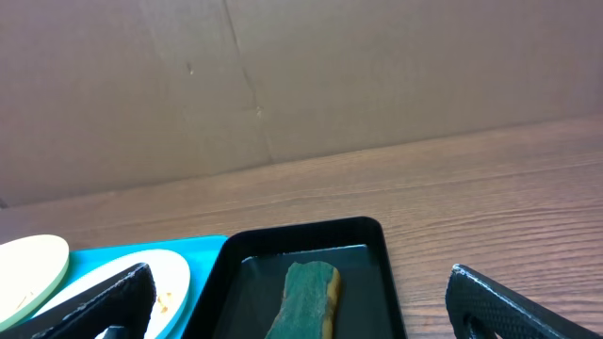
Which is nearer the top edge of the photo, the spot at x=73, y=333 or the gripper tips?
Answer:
The gripper tips
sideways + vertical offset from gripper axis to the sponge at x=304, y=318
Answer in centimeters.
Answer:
Right: 0.5 centimeters and down: 15.5 centimeters
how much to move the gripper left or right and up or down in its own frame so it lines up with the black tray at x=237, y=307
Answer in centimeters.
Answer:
Left: 6.5 centimeters and down: 19.5 centimeters
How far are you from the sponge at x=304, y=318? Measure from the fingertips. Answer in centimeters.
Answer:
19.1 centimeters
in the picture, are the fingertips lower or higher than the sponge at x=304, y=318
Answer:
Higher
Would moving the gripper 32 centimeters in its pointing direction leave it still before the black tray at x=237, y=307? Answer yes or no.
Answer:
No
